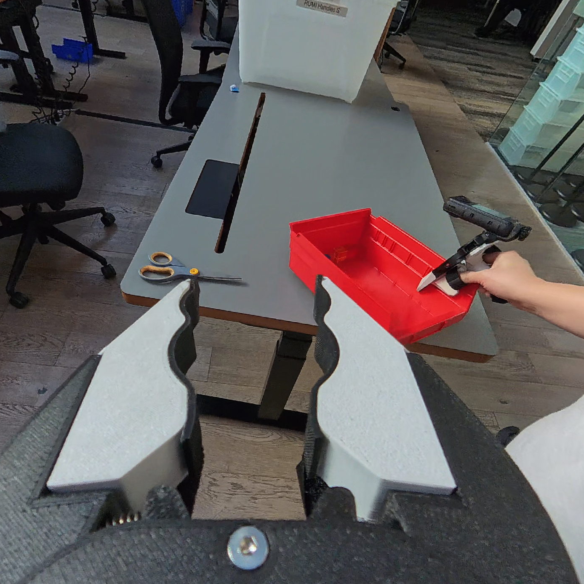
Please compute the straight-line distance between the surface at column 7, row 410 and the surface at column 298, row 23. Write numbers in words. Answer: Sixty-six inches.
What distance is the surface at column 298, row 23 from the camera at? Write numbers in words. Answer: Forty-eight inches.
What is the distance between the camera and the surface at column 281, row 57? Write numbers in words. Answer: Fifty-one inches.
